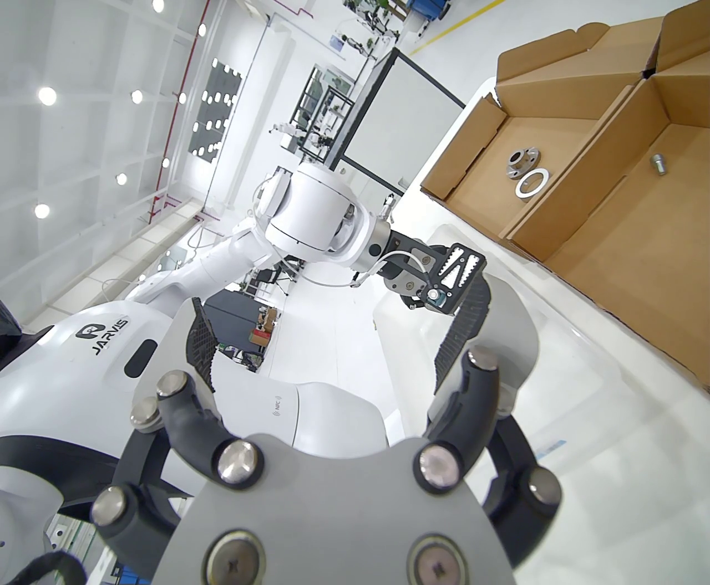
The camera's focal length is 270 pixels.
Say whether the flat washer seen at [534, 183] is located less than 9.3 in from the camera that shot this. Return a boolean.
false
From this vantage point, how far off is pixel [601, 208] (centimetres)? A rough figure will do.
around 29 cm
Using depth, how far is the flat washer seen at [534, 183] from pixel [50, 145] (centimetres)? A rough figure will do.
around 565 cm
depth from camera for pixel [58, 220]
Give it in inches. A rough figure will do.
around 163 in
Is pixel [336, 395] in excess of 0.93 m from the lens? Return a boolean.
false
